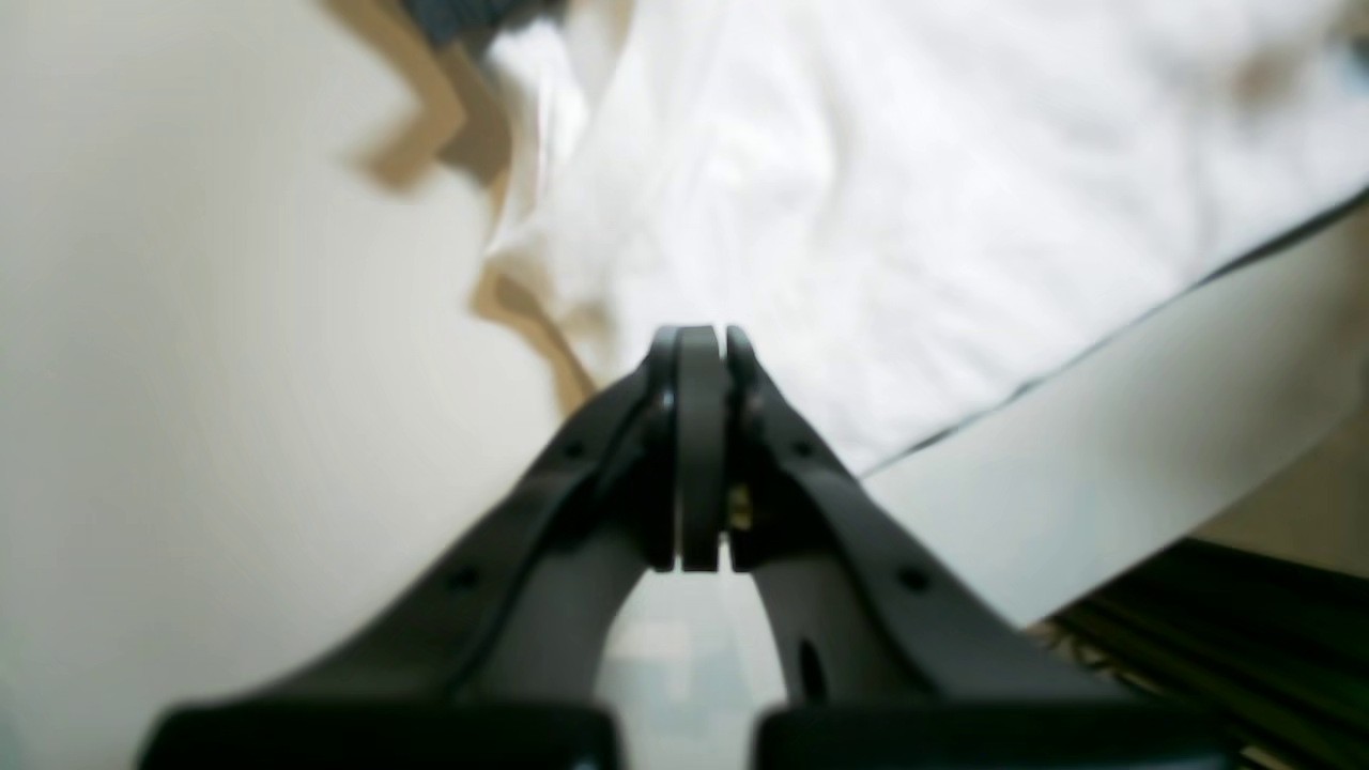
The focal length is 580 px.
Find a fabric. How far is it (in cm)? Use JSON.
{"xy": [920, 185], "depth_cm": 17.2}
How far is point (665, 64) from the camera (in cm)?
15.9
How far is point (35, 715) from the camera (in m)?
0.16
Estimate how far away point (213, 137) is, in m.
0.17
